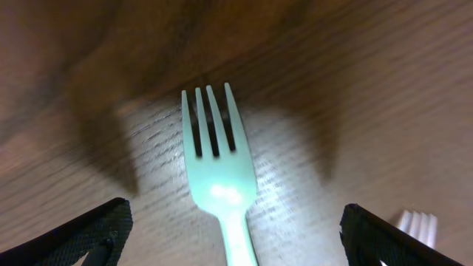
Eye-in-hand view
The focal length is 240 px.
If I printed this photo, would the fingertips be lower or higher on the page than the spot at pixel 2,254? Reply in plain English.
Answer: The fingertips are higher in the photo.
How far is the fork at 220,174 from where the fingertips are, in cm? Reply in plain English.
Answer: Straight-line range from the fingertips to the fork at 220,174: 2.2 centimeters.
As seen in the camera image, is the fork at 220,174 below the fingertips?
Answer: No.
